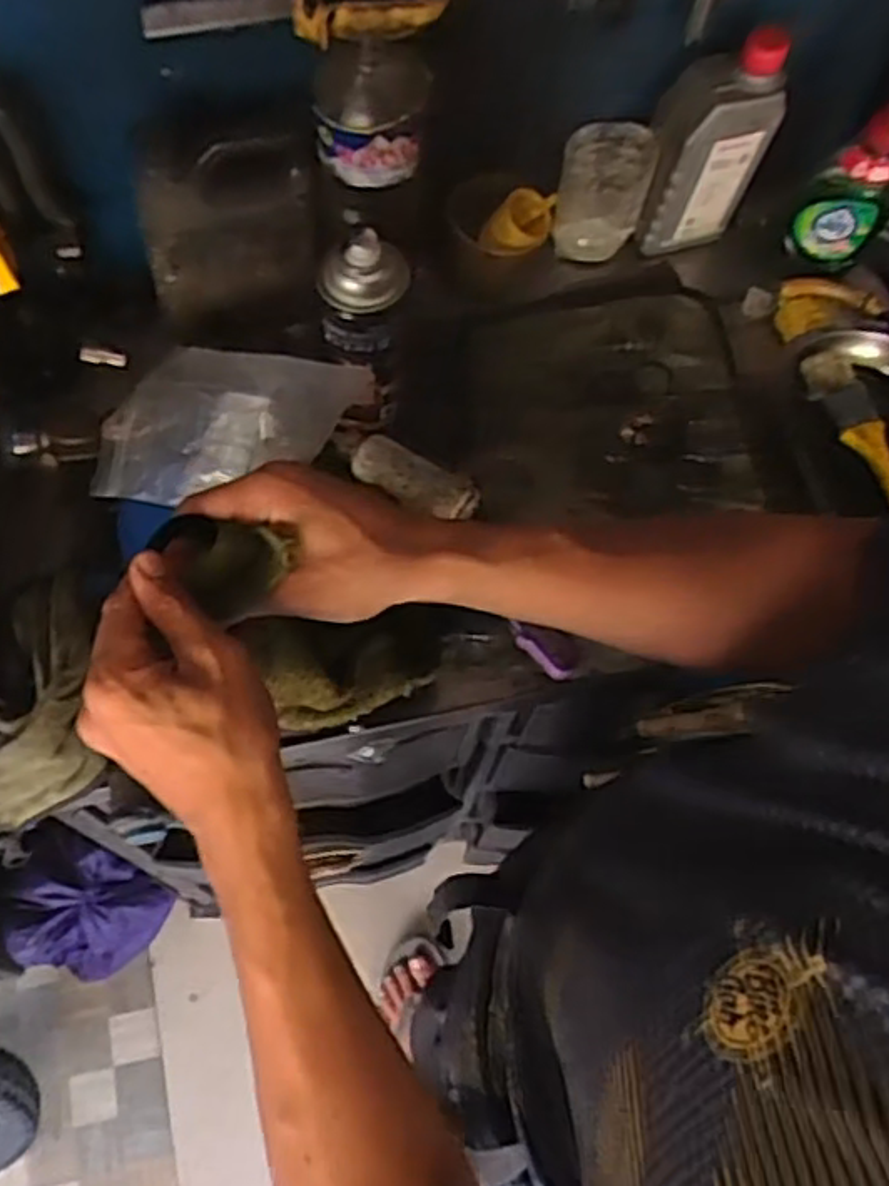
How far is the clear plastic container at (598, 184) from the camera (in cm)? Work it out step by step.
Endpoints: (616, 121), (591, 264)
True size ≈ 11.9 cm
Size in pixels = √((616 − 591)² + (264 − 121)²) = 145 px
Focal length ≈ 950 px
Distance from the camera = focal length × true size / size in pixels = 950 × 11.9 / 145 = 78.0 cm
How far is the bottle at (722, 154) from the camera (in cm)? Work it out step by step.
Endpoints: (766, 25), (645, 256)
True size ≈ 20.5 cm
Size in pixels = √((766 − 645)² + (256 − 25)²) = 261 px
Distance from the camera = focal length × true size / size in pixels = 950 × 20.5 / 261 = 74.6 cm
